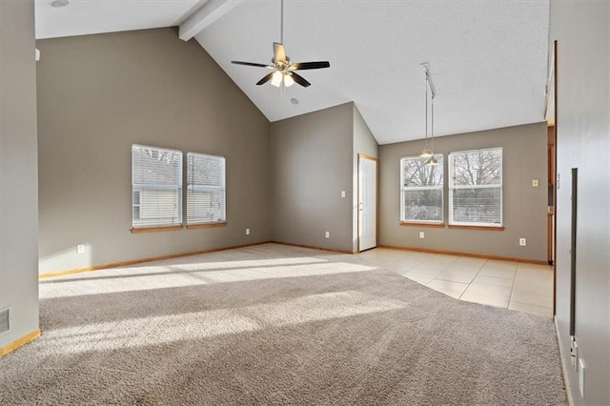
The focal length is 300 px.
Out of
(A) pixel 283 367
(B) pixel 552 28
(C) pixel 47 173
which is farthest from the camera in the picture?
(C) pixel 47 173

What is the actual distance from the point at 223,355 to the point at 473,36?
192 inches

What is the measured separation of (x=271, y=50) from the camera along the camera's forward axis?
5.76 metres

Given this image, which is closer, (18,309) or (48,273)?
(18,309)

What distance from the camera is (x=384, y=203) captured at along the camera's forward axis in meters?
7.23

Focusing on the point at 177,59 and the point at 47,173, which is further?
the point at 177,59

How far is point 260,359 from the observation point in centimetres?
214

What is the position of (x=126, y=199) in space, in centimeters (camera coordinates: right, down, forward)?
(-308, -6, 520)

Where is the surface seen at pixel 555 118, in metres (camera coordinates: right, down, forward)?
(2.23, -0.75, 2.69)

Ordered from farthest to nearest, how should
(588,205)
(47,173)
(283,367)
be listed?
(47,173)
(283,367)
(588,205)

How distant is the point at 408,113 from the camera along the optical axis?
19.8 feet

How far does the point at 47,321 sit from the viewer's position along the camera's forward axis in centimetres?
280

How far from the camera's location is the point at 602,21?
1069 millimetres

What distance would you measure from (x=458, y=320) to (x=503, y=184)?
13.3ft

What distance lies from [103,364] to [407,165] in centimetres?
649

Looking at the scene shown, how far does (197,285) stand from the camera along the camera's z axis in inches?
157

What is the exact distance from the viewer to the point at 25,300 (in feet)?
7.94

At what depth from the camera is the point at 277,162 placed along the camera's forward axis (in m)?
7.78

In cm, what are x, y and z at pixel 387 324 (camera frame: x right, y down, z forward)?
(75, 111, 275)

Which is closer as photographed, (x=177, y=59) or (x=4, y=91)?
(x=4, y=91)

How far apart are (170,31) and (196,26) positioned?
0.75 metres

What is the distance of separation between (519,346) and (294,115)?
20.6ft

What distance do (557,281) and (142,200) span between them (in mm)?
5914
